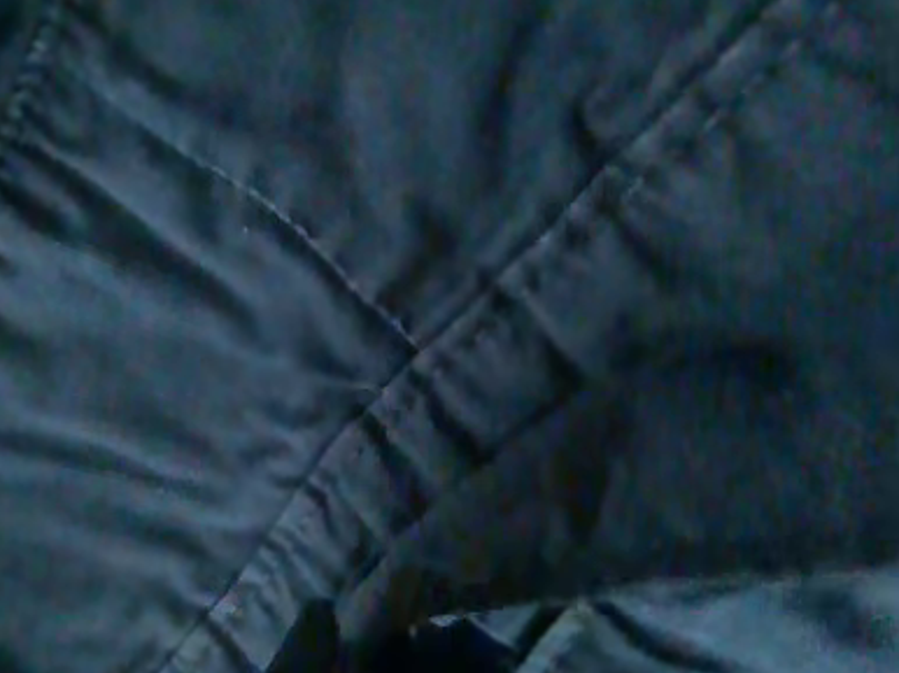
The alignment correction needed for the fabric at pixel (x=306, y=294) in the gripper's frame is 0.6cm to the left and 3.4cm up.
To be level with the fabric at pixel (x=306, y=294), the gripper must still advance 3.4cm.
